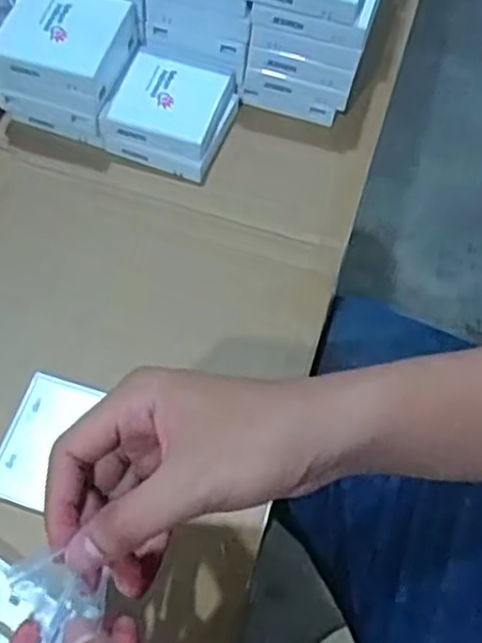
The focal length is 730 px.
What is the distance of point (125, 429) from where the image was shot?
32.8 centimetres

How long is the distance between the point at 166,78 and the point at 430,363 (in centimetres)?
34.1

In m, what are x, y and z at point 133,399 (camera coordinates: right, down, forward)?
(-0.049, 0.035, 0.329)

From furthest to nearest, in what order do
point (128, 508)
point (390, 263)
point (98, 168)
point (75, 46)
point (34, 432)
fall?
1. point (390, 263)
2. point (98, 168)
3. point (75, 46)
4. point (34, 432)
5. point (128, 508)

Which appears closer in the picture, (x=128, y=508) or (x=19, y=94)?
(x=128, y=508)

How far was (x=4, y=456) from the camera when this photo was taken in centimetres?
46.5

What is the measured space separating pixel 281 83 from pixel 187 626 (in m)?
0.410

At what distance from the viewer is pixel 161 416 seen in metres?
0.327

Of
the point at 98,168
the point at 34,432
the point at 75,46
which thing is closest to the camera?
the point at 34,432

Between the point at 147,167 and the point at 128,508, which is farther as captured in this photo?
the point at 147,167

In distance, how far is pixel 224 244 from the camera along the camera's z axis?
0.560m

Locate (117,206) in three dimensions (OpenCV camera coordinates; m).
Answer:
(-0.097, -0.091, 0.568)

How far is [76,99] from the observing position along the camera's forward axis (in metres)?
0.542

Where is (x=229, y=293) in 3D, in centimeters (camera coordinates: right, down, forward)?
(-0.9, -2.1, 54.3)

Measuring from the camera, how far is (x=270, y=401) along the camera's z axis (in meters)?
0.330

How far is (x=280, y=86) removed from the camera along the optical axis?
1.951 feet

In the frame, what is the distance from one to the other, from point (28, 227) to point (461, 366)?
1.148ft

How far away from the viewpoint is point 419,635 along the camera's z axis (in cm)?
41.2

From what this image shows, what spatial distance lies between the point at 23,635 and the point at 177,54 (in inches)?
17.42

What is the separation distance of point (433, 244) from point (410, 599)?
1.101 meters

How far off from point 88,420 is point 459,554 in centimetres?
23.0

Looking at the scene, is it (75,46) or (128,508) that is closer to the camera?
(128,508)

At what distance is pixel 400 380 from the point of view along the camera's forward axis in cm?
33.9
